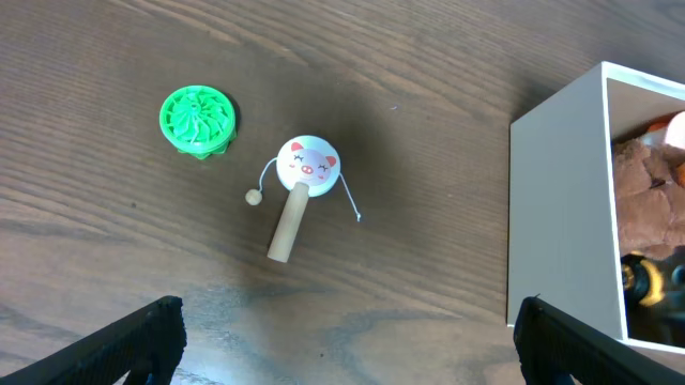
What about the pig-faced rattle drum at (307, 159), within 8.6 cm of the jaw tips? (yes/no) no
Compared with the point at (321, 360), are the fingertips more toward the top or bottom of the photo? top
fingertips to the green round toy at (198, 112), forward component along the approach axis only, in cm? 17.6
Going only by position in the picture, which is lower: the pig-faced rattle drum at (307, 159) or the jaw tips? the jaw tips
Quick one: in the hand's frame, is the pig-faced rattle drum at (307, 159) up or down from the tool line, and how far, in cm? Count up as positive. -2.4
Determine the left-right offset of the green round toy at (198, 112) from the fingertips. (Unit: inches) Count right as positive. -4.1
